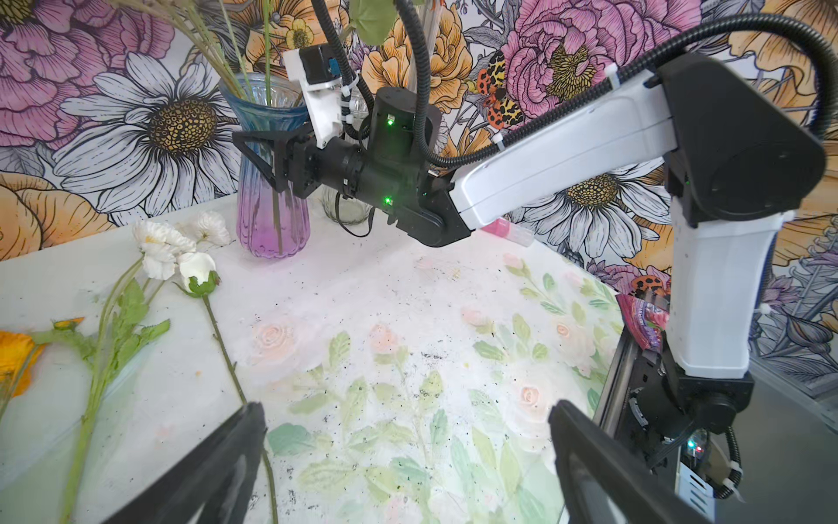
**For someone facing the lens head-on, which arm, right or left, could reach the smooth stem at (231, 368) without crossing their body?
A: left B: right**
B

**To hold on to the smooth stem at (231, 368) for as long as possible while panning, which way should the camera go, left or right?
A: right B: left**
B

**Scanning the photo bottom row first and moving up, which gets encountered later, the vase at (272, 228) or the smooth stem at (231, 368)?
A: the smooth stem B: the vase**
B

